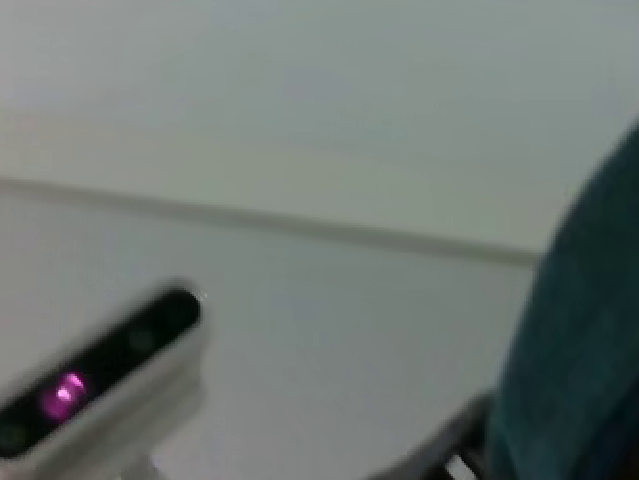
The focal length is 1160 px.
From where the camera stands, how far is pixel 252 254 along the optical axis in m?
1.310

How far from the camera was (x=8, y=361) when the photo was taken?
4.463ft

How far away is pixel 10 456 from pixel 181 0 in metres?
0.441

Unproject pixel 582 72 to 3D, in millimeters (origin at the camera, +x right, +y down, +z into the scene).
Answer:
(167, -107, 724)

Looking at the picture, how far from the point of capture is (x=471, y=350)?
131.7 cm

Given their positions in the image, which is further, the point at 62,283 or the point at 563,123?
the point at 62,283

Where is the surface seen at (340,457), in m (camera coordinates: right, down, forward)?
(0.025, 0.248, 1.341)

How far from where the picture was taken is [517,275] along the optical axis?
4.247ft

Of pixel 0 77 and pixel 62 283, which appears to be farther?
pixel 62 283

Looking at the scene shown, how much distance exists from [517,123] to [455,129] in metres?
0.048

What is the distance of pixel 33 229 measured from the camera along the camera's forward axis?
1.330 m

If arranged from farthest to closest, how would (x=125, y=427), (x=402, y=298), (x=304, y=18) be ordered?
(x=402, y=298) > (x=304, y=18) > (x=125, y=427)

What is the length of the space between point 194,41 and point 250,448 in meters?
0.688

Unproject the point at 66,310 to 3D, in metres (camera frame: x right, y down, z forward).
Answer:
(-0.283, 0.078, 1.347)

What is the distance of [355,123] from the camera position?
86.0cm

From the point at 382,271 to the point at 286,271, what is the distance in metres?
0.107

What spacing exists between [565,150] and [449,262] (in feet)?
1.466

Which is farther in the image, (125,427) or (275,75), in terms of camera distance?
(275,75)

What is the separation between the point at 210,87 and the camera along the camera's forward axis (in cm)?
82.8

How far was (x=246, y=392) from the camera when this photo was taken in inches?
52.57

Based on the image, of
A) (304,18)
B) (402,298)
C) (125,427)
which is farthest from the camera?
(402,298)

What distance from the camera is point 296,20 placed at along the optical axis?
708 millimetres

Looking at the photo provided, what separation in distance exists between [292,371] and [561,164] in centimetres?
53.3
